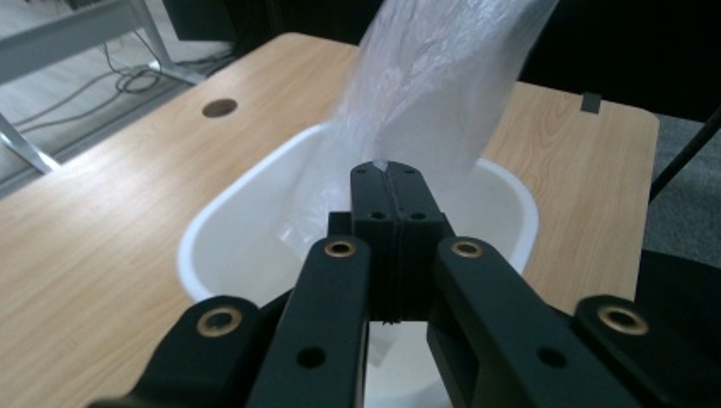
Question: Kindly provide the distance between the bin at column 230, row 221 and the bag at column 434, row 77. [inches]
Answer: 4

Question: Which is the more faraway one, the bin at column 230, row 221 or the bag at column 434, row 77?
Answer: bin

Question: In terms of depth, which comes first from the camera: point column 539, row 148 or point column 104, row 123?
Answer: point column 539, row 148

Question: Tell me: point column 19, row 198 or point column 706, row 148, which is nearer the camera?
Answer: point column 19, row 198

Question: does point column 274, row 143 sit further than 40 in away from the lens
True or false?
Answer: false

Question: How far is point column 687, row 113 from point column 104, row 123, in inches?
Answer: 88

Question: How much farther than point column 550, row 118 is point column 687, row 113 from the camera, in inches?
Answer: 25

